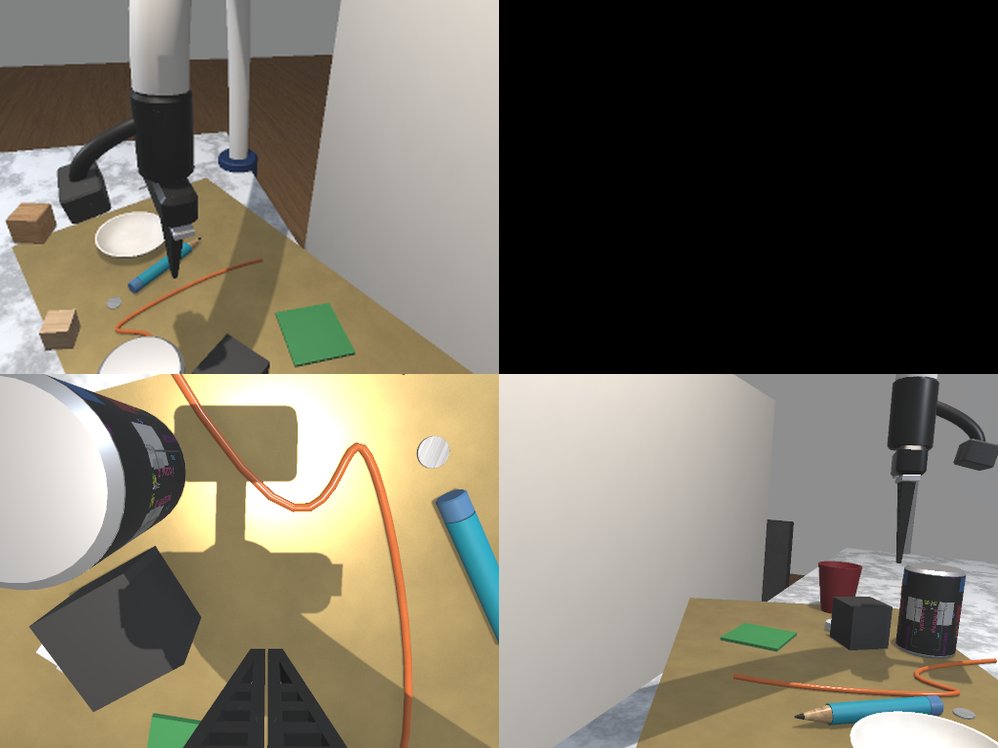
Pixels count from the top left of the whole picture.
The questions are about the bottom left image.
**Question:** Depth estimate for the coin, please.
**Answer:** 226 mm.

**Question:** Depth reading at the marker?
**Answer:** 226 mm.

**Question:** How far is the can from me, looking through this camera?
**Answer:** 119 mm.

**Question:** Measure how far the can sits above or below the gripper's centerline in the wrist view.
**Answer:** 55 mm up.

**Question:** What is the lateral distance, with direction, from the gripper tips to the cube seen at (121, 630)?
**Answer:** 73 mm left.

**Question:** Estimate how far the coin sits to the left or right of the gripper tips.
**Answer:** 100 mm right.

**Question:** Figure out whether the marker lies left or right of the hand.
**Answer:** Right.

